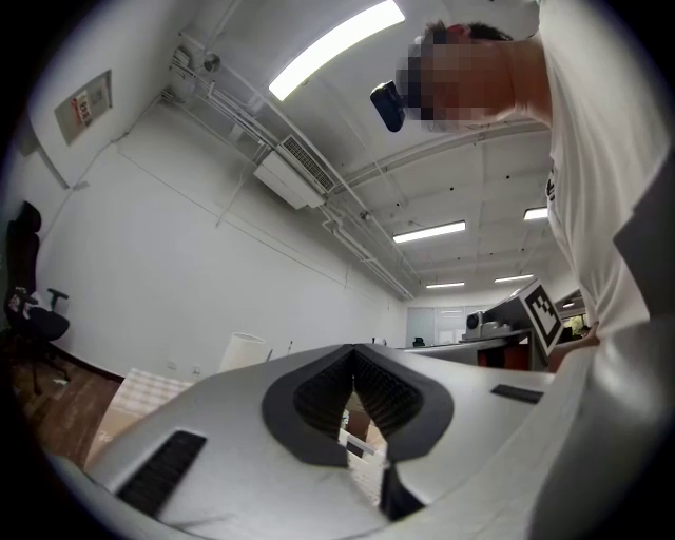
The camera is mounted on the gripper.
depth to the spot at pixel 460,191	2.11 metres.
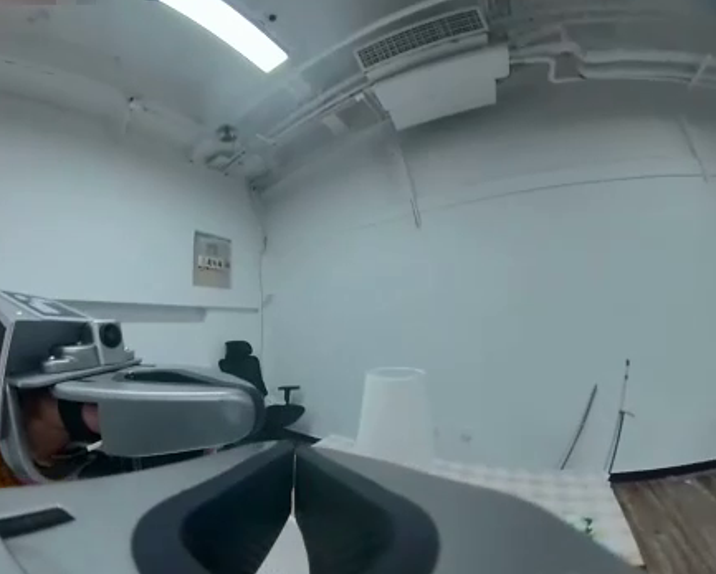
depth to the spot at pixel 460,353	1.77 metres.
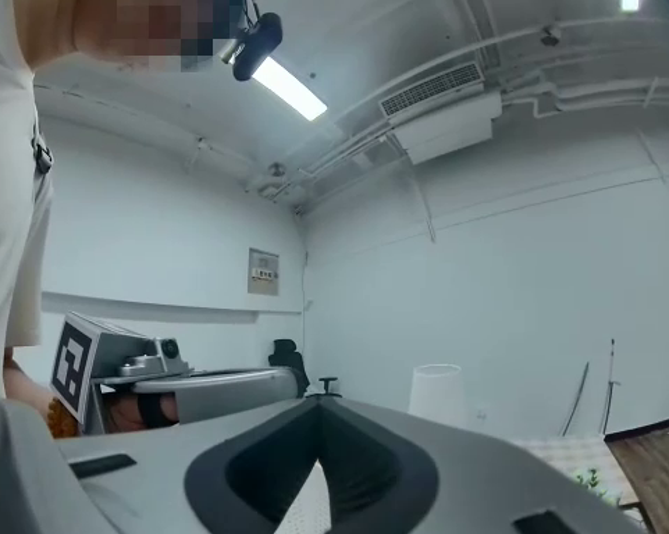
depth to the spot at pixel 406,188	2.17 metres.
